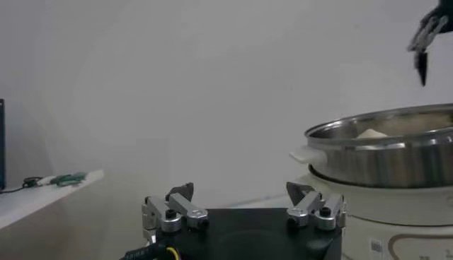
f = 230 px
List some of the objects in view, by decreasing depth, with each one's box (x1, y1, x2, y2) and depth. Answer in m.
- white electric cooker: [297, 170, 453, 260], 0.336 m
- metal steamer pot: [292, 104, 453, 188], 0.296 m

